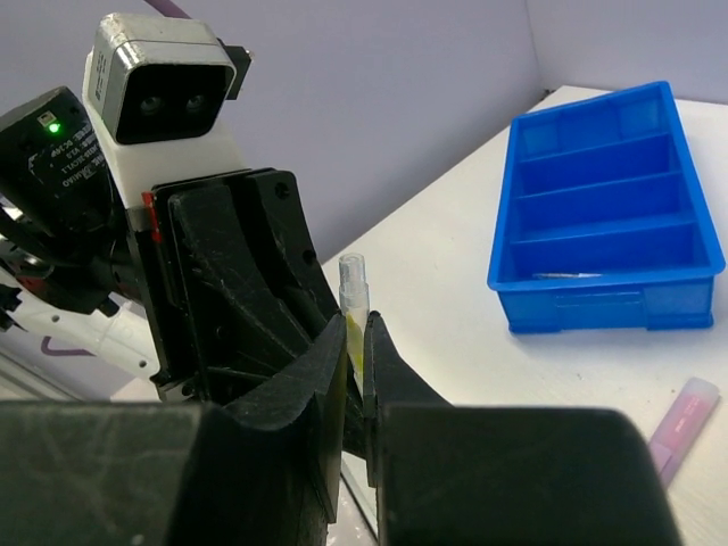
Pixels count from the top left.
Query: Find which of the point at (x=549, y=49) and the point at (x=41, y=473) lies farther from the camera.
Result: The point at (x=549, y=49).
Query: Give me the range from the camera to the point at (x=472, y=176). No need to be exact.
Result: 750 millimeters.
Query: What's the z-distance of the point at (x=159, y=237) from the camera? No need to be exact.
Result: 172 millimeters.
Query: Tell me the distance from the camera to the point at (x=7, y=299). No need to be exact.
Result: 429 millimeters.
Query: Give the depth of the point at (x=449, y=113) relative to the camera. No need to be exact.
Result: 813 millimeters.
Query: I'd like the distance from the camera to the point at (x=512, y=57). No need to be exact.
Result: 832 millimeters.
